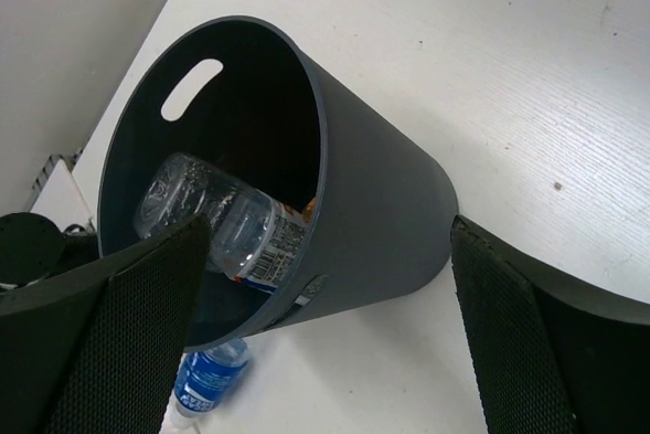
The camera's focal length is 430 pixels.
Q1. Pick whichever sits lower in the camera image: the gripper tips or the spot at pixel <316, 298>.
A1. the spot at pixel <316, 298>

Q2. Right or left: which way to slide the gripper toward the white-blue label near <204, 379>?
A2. left

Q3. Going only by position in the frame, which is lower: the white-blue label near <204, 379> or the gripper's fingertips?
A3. the white-blue label near <204, 379>

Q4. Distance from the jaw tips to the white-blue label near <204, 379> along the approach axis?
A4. 0.040 m

